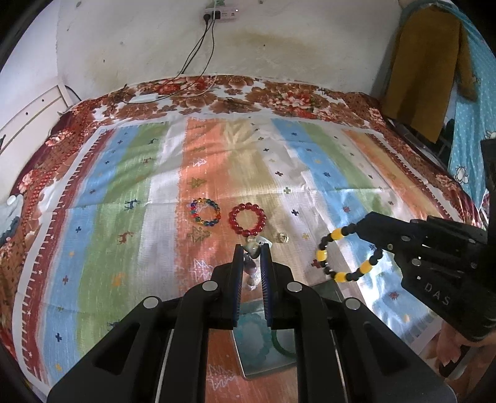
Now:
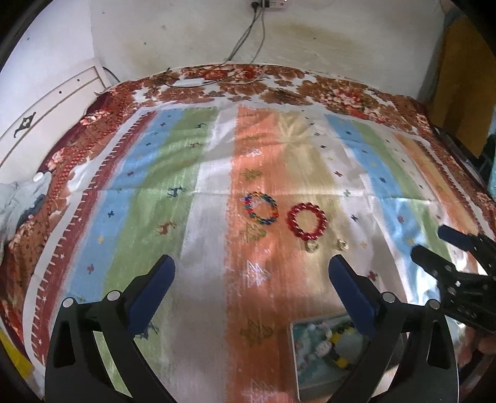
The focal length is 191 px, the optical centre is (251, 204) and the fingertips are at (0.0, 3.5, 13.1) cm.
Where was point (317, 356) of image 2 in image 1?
[266, 340]
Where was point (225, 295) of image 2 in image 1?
[177, 290]
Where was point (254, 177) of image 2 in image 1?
[199, 185]
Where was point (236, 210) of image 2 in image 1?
[183, 215]
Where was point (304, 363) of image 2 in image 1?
[255, 347]
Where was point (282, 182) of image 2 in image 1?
[224, 187]
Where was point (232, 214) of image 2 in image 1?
[180, 220]
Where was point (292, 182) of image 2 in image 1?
[234, 186]
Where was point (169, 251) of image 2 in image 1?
[129, 257]
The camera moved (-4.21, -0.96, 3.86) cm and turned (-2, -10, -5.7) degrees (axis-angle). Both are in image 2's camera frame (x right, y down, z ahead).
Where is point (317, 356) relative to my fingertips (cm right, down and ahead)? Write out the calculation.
Same point in image 1: (266, 340)
Lens distortion: too large to triangulate
Depth by eye: about 16.7 cm
Right of the camera: about 8.1 cm
Down from the camera: about 18.5 cm
Offset = (right, down, depth) - fingertips = (8.1, 18.5, 16.7) - (0.0, 3.5, 13.1) = (8.1, 15.0, 3.6) cm
Would closing now pinch that exact spot? no
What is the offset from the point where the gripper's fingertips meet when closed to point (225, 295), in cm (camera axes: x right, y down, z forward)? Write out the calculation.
Same point in image 1: (177, 290)
Lens distortion: too large to triangulate
Depth by eye: about 22.6 cm
Right of the camera: about -3.4 cm
Down from the camera: about 11.8 cm
Offset = (right, down, depth) - fingertips = (-3.4, 11.8, 22.6) - (0.0, 3.5, 13.1) = (-3.4, 8.3, 9.5) cm
Would closing now pinch that exact spot? no
